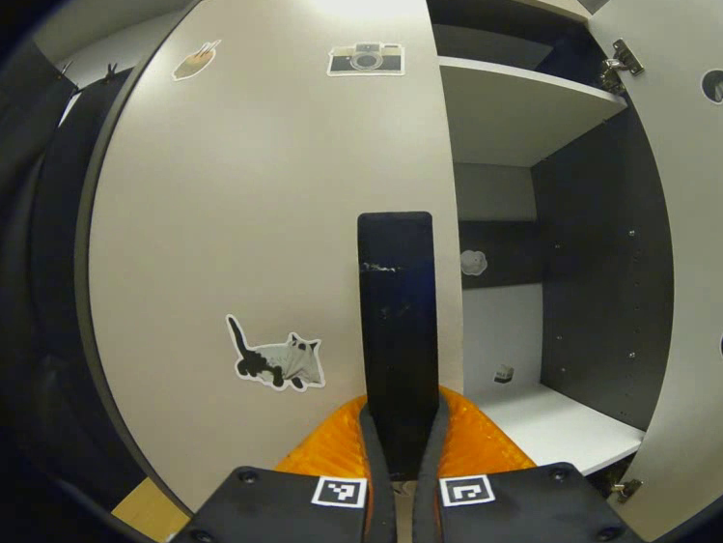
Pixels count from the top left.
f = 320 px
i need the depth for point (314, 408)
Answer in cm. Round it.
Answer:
16
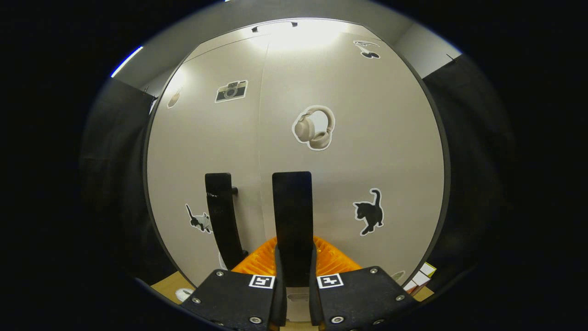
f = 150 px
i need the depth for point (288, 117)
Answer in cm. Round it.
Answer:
16
